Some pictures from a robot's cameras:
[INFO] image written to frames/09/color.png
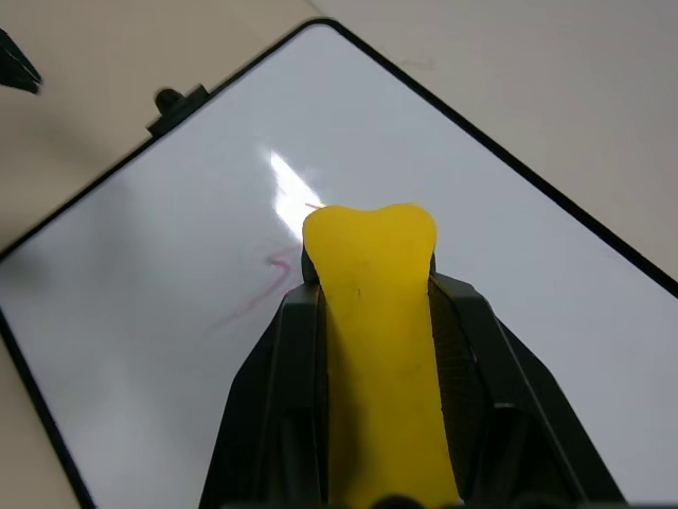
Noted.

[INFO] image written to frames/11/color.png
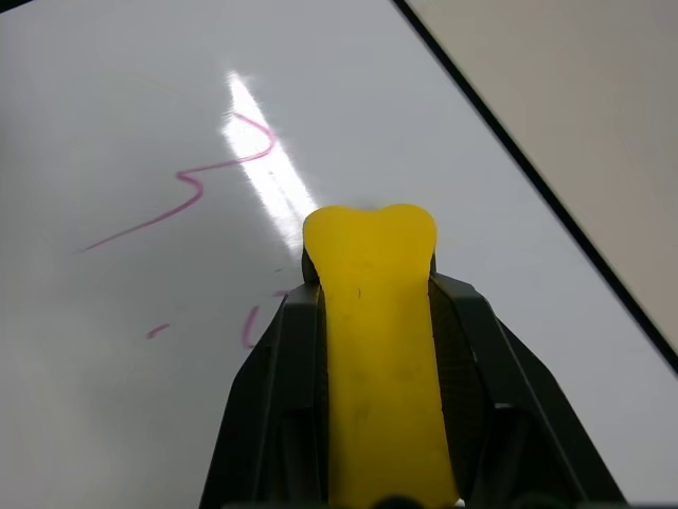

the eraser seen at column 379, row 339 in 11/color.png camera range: 3.4 inches
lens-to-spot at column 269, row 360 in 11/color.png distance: 2.7 inches
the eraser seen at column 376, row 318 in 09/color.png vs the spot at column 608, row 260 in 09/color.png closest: the eraser seen at column 376, row 318 in 09/color.png
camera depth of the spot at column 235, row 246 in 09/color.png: 6.7 inches
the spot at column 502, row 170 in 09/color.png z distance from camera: 6.6 inches
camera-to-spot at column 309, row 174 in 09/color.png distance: 6.9 inches
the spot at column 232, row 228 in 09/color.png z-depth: 6.8 inches
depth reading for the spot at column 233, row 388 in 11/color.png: 2.6 inches
